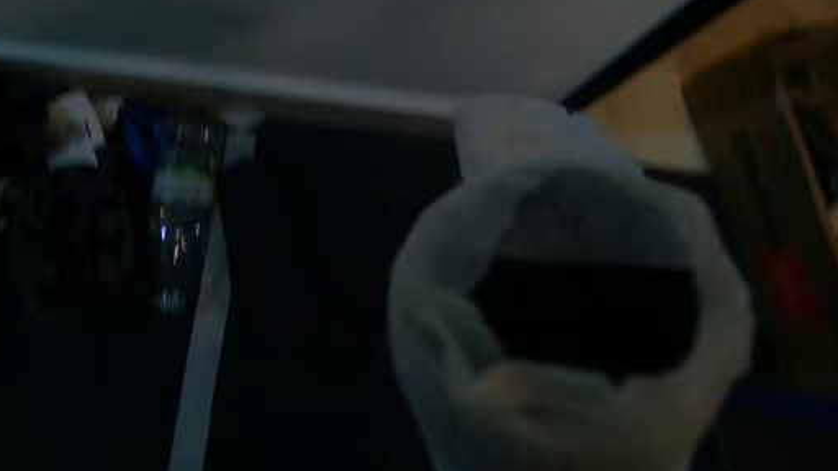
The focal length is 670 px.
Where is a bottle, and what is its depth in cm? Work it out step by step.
Location: (185, 175)
Opposite edges: (167, 313), (194, 119)
Span in pixels = √((194 - 167)² + (313 - 119)²) = 196 px
Physical span ≈ 17.2 cm
Distance = focal length × physical span / span in pixels = 670 × 17.2 / 196 = 58.8 cm
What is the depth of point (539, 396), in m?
0.074
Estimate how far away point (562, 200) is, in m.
0.094
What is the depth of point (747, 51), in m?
0.711
